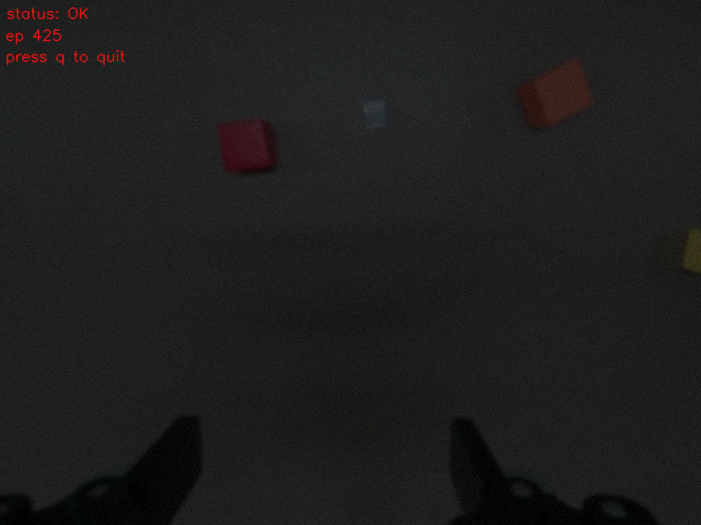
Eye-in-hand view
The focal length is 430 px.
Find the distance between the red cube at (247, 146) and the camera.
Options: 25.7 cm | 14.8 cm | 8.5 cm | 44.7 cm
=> 44.7 cm
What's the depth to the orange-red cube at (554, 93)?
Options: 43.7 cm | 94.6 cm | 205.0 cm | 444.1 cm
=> 43.7 cm
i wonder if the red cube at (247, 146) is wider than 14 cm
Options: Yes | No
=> No
